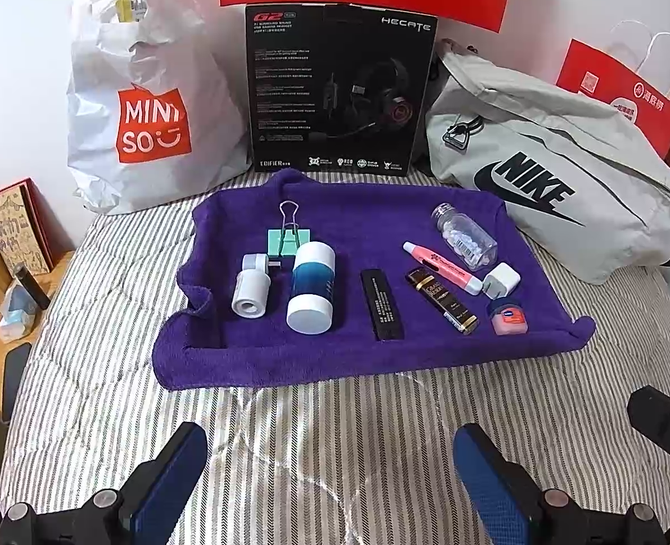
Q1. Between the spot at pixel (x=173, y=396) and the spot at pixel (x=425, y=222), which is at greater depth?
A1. spot at pixel (x=425, y=222)

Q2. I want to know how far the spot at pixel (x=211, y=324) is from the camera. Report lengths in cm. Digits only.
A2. 26.0

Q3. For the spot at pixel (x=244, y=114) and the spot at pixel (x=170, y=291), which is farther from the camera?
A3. spot at pixel (x=244, y=114)

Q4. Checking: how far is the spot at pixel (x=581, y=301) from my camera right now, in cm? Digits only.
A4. 33.6

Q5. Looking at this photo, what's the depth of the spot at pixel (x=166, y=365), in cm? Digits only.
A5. 22.9

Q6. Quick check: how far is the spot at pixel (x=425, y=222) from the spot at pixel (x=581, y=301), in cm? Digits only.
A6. 21.3

